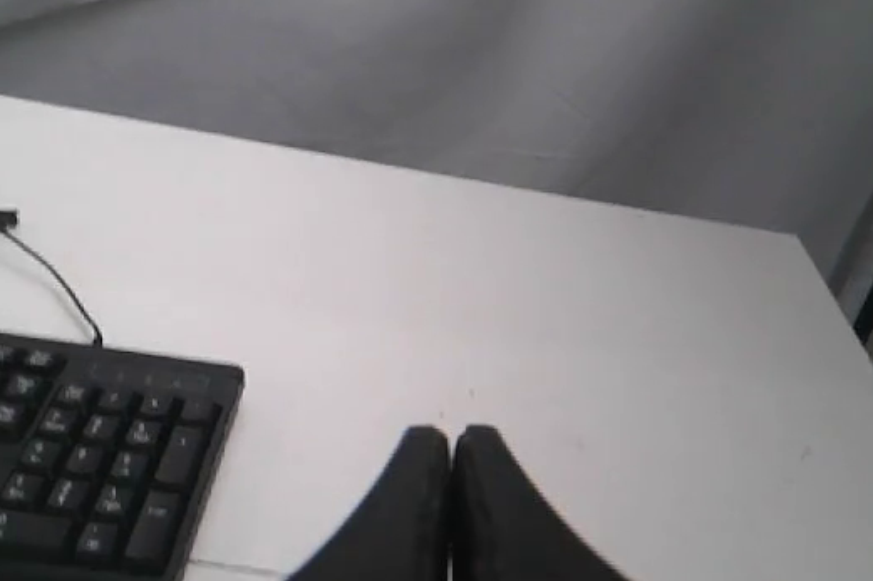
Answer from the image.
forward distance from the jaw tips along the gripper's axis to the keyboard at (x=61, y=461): 0.22 metres
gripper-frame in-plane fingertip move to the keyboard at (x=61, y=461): Left by 0.17 metres, then down by 0.12 metres
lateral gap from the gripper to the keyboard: Left by 0.17 metres
